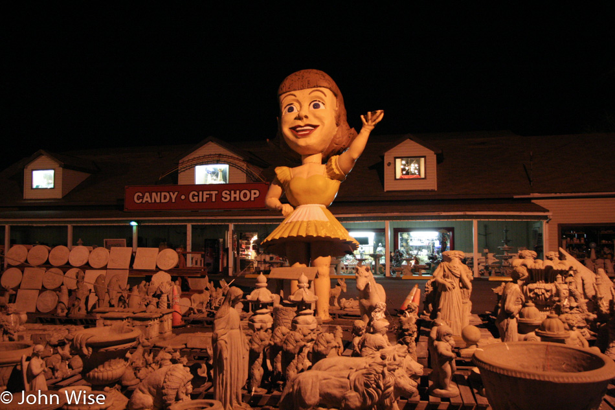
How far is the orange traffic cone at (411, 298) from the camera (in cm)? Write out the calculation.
Edge pixels: (417, 283), (401, 310)
Real span ≈ 42.4 cm
Span in the image = √((417 - 401)² + (310 - 283)²) = 31 px
Focal length ≈ 440 px
Distance from the camera = focal length · real span / span in the image = 440 · 42.4 / 31 = 601.8 cm
